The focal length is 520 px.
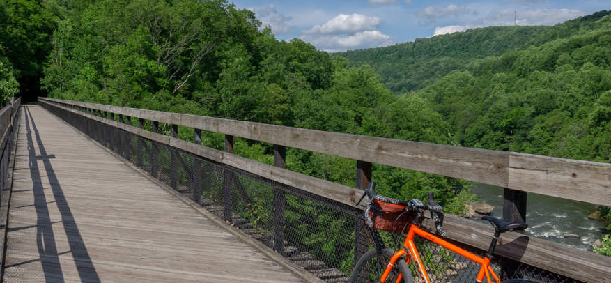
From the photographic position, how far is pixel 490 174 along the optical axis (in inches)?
97.2

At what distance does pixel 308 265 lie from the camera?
4253 mm

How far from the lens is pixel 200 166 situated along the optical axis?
637 cm

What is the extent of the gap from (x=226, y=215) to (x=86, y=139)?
1206 cm

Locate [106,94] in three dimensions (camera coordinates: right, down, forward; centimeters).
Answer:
(-1465, -345, 3882)

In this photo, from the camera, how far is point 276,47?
7403 centimetres

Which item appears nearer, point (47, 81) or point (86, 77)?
point (86, 77)

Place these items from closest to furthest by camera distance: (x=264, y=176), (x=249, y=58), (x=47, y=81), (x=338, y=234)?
(x=338, y=234)
(x=264, y=176)
(x=249, y=58)
(x=47, y=81)

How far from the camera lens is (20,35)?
2633 inches

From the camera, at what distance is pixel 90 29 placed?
5193 cm

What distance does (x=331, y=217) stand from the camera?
156 inches

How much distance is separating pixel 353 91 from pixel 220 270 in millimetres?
69071

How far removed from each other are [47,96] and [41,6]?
58.9ft

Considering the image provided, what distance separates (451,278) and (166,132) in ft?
91.5

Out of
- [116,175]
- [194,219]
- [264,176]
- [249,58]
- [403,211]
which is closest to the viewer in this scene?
[403,211]

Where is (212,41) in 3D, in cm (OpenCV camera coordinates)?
(-796, -853, 4496)

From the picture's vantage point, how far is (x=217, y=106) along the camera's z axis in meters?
46.4

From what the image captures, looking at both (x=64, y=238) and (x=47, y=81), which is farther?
(x=47, y=81)

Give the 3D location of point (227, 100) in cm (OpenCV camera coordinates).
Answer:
(-678, -354, 4572)

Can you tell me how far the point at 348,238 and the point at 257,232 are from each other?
5.01ft

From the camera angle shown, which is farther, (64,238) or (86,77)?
(86,77)

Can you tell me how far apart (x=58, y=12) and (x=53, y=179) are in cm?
8283

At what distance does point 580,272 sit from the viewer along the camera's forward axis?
2028mm
